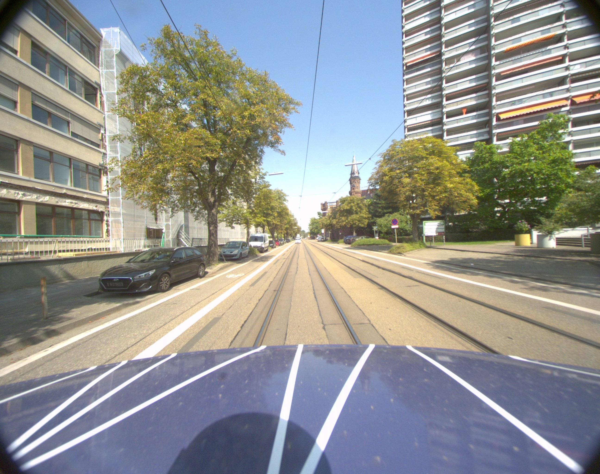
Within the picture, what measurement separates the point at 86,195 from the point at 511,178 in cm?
3952

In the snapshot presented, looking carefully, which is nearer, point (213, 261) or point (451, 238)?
point (213, 261)

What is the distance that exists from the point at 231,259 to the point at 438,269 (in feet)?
44.3

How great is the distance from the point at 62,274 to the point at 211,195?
24.0 feet

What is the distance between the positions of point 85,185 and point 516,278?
3199 centimetres

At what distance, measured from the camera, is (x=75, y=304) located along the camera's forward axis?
599 centimetres

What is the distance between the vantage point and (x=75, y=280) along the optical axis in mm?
8918

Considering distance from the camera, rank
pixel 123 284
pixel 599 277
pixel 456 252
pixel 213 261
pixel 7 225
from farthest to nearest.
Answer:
pixel 7 225 → pixel 456 252 → pixel 213 261 → pixel 599 277 → pixel 123 284

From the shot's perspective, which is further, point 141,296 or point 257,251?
point 257,251

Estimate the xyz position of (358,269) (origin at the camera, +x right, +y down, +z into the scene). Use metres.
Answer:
(2.82, 1.49, 10.44)

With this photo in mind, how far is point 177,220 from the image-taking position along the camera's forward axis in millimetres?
27655

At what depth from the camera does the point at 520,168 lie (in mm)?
19625

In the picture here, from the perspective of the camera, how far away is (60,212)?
59.4ft

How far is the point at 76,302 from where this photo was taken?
6216 mm

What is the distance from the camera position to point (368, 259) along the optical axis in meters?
14.6

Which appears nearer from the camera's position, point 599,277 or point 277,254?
point 599,277

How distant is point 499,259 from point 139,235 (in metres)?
32.8

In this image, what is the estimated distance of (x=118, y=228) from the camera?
21859 mm

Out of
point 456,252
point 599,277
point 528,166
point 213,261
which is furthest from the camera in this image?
point 528,166

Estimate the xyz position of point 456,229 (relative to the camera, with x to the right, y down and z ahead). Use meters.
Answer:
(21.65, -1.43, 29.37)

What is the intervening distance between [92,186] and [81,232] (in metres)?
4.53

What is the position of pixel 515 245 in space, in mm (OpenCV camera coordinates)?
(18391, 538, 18053)

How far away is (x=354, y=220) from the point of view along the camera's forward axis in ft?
142
